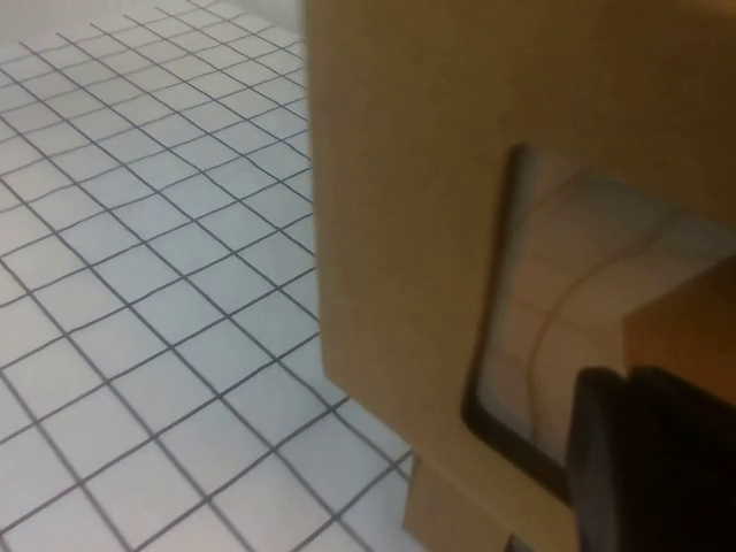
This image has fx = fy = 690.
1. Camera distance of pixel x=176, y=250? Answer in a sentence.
Pixel x=176, y=250 appears at a camera distance of 48.1 centimeters.
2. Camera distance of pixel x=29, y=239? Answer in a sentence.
Pixel x=29, y=239 appears at a camera distance of 48.2 centimeters.
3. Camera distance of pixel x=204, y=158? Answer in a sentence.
Pixel x=204, y=158 appears at a camera distance of 57.5 centimeters.
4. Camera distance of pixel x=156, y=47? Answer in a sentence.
Pixel x=156, y=47 appears at a camera distance of 73.7 centimeters.
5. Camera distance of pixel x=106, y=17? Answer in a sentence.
Pixel x=106, y=17 appears at a camera distance of 79.5 centimeters.
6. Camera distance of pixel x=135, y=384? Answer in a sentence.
Pixel x=135, y=384 appears at a camera distance of 39.1 centimeters.
